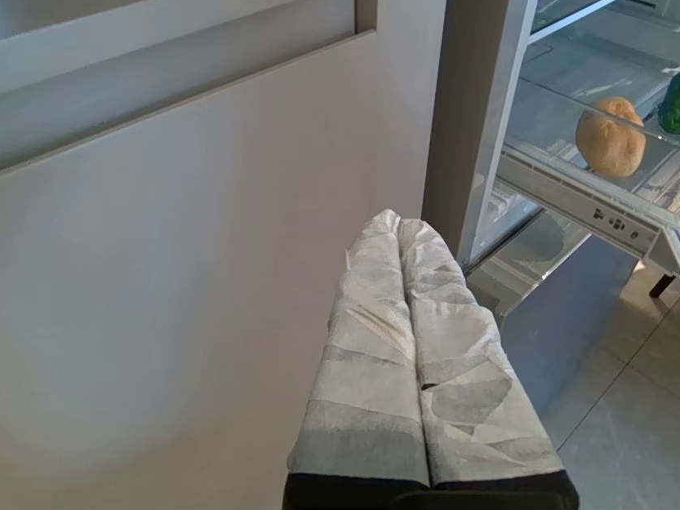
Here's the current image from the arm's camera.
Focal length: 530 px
1. Can you tell me which is farther away, the surface at <135, 281> or the surface at <11, 300>? Return JSON.
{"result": "surface at <135, 281>"}
2. Where along the depth axis is the surface at <191, 164>, counting from the camera (m)? Return JSON.
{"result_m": 0.284}
3. Is it more than 0.25 meters from the camera to the surface at <457, 104>? Return JSON.
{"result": true}
4. Which is nearer to the camera, would you say: the surface at <194, 263> or the surface at <229, 48>? Return JSON.
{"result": "surface at <229, 48>"}
5. how far away is the surface at <304, 313> from the camera in this shot
[m] Return JSON.
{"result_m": 0.436}
6. dist the surface at <304, 313> to the surface at <229, 48> (m)? Return JSON.
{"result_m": 0.230}
7. Estimate the distance that separates the surface at <191, 164> and the surface at <457, 104>. [m] Return JSON.
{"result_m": 0.256}
